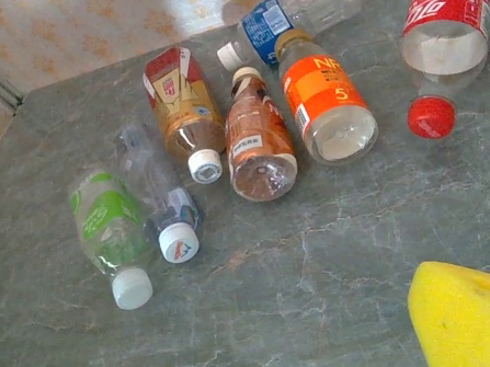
(1) To make the red cap at (433, 113) bump the white cap at (130, 283) by a sideways shove, should the shove go rightward or leftward, as the camera sees it?
Solution: leftward
(2) If the arm must grab whichever item is horizontally nearer the right edge of the image, which does it take, the white cap at (130, 283) or the orange-label bottle at (318, 87)?
Solution: the orange-label bottle
(3) Which way does the orange-label bottle at (318, 87) slide in the picture if it's pulled toward the red cap at (433, 113), left or right?
Solution: right
